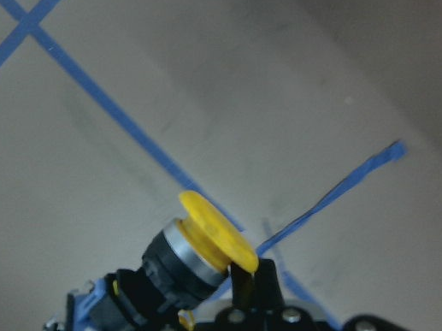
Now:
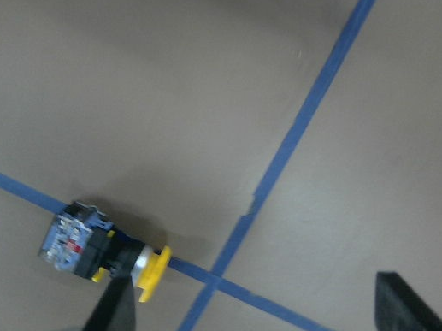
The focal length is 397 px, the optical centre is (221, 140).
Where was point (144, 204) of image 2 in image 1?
out of view
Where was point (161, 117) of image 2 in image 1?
hidden
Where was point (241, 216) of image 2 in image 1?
out of view
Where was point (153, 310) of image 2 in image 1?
out of view
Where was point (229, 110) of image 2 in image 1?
hidden
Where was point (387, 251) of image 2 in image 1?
out of view
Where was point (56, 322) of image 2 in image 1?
out of view
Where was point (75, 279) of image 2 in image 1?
out of view
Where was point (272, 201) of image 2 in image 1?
out of view
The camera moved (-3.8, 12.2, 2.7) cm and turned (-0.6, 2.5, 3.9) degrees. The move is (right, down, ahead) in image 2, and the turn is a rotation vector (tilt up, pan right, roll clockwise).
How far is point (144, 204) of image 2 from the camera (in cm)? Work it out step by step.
Same point in image 1: out of view, so can't triangulate
Estimated depth ~ 28.8 cm
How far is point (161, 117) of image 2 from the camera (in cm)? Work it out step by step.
Same point in image 1: hidden, so can't triangulate
Estimated depth ~ 27.5 cm
